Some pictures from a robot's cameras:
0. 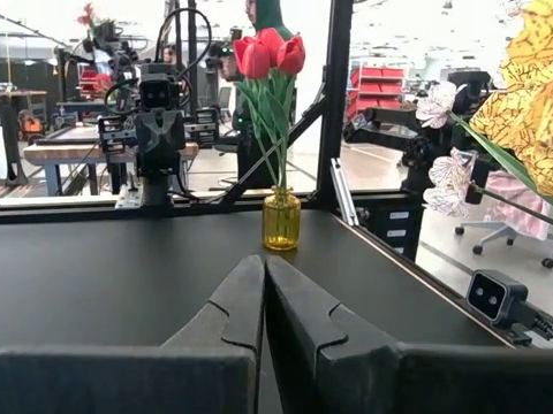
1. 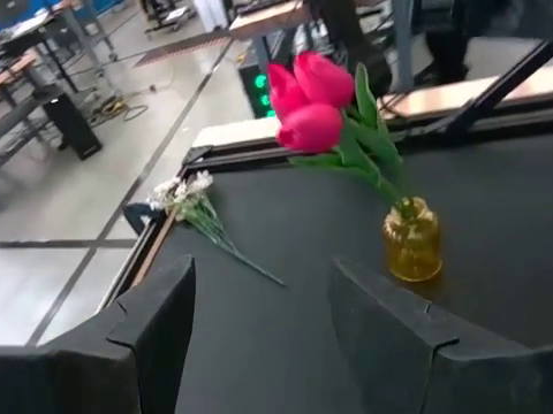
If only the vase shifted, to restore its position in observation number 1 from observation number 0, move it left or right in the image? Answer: Right.
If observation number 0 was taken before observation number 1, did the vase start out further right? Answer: No.
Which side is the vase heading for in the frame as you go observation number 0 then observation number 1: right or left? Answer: Right.
